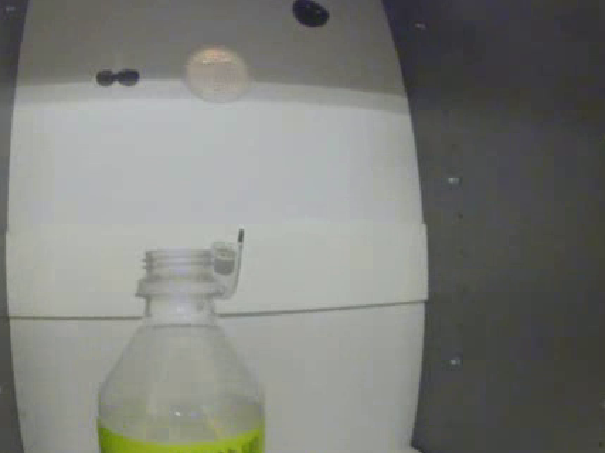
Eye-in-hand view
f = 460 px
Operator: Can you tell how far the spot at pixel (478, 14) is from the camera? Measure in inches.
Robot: 13
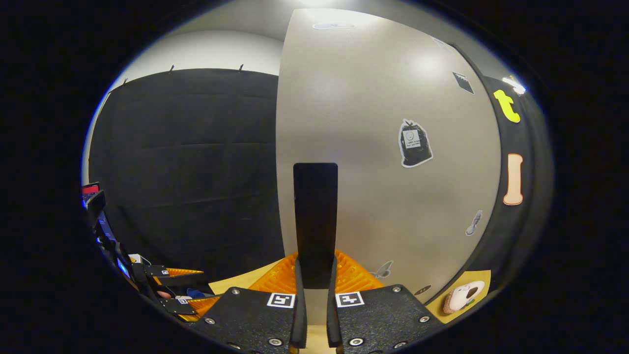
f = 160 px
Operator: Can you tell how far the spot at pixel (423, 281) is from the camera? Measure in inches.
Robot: 5
